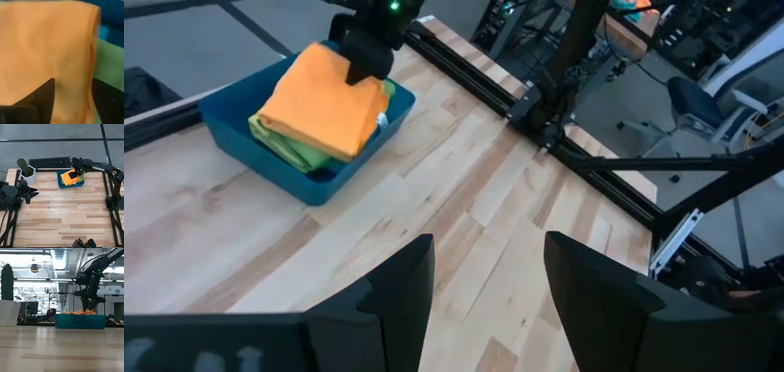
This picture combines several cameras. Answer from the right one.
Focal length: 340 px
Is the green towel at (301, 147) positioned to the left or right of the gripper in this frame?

left

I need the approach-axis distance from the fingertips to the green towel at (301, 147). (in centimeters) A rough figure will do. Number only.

33

